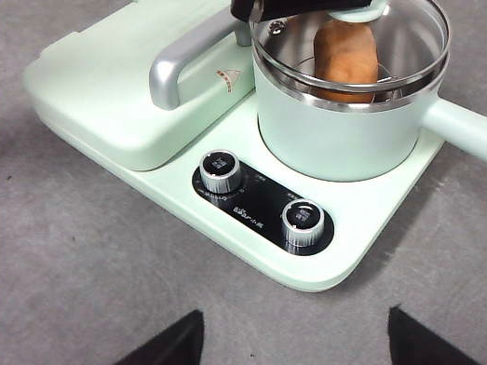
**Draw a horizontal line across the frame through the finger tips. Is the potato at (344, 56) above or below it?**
The potato at (344, 56) appears above the finger tips in the frame.

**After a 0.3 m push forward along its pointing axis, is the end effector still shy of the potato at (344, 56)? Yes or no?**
No

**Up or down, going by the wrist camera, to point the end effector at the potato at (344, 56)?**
Should be up.

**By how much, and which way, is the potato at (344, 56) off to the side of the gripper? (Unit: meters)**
My estimate is 0.038 m to the right.

